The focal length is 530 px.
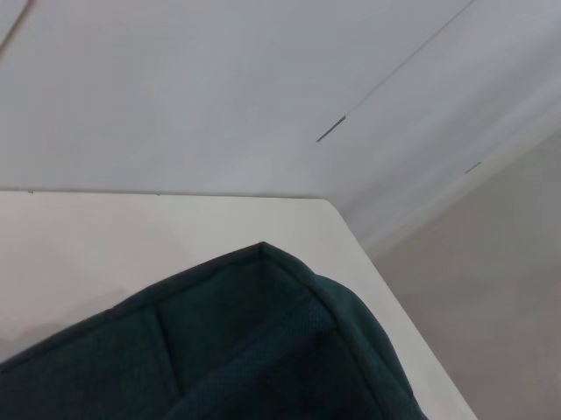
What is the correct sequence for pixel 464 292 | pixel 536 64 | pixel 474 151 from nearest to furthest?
pixel 536 64 < pixel 474 151 < pixel 464 292

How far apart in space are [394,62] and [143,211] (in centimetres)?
28.4

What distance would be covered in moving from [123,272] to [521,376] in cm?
153.6

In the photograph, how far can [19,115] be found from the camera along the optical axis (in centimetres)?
32.7

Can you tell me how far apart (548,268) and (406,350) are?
0.98m

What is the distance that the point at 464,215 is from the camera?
158.8cm

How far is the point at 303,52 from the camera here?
1.410 ft

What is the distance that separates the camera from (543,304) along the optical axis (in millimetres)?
1542

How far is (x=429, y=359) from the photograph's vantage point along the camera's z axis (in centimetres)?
76.9

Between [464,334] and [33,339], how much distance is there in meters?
1.55

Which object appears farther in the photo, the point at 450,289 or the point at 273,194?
the point at 450,289

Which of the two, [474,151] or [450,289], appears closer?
[474,151]

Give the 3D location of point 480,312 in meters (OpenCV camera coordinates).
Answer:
(0.622, 0.303, 1.627)

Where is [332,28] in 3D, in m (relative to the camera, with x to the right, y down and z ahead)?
(0.045, -0.145, 0.420)

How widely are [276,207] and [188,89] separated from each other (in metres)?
0.31

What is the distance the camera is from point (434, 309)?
1.69 m

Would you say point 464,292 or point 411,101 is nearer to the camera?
point 411,101

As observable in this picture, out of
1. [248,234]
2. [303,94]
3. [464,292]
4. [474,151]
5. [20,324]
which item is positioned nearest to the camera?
[20,324]

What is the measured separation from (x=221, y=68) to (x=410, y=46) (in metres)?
0.22

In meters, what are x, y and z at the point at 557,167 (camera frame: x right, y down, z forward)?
(0.758, -0.122, 1.450)

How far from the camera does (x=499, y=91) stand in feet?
2.66

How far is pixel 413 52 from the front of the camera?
1.752 ft

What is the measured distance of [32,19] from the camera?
273 mm
